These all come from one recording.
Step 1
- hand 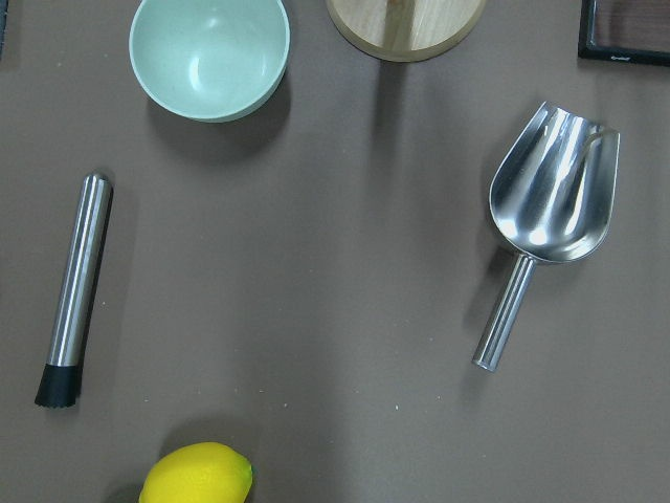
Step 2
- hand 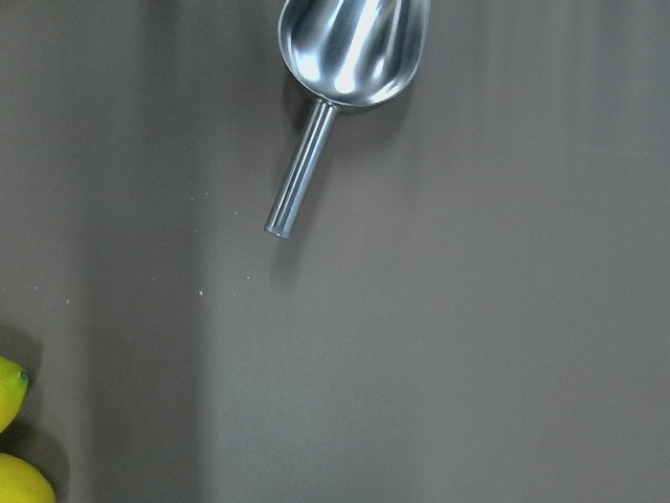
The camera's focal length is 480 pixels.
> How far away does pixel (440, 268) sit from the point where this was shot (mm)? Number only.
384
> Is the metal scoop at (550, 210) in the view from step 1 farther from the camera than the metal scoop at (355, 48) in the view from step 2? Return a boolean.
true
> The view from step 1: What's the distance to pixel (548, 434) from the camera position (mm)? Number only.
412
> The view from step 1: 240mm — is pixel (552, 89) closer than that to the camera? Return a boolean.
false
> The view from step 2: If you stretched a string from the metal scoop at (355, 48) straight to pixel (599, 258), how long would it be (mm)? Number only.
256
